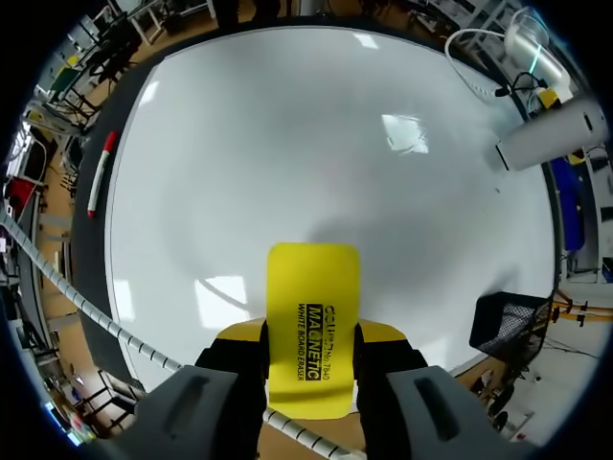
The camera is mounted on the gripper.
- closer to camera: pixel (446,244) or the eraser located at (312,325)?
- It's the eraser located at (312,325).
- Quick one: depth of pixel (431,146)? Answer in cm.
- Roughly 19.8 cm.
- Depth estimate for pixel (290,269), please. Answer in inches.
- 3.9 in from the camera.
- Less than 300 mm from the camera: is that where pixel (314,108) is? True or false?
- true
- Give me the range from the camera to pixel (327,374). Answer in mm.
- Its depth is about 83 mm.
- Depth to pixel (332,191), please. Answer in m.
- Approximately 0.185 m.
